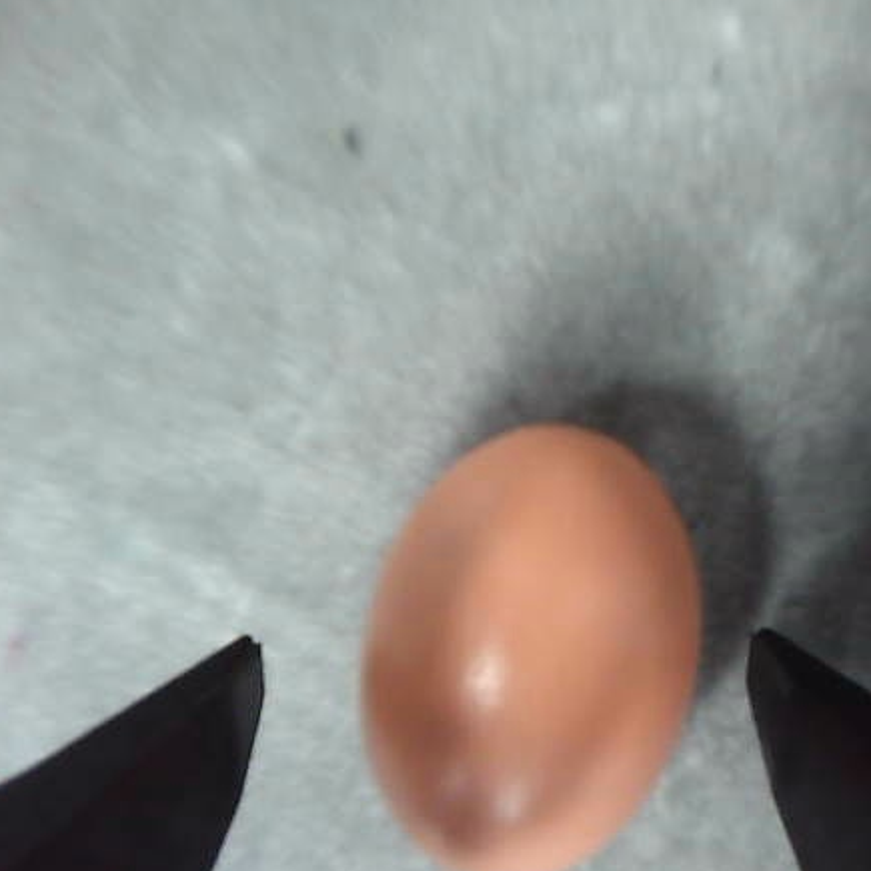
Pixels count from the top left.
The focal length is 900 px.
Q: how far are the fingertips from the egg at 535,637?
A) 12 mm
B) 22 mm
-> B) 22 mm
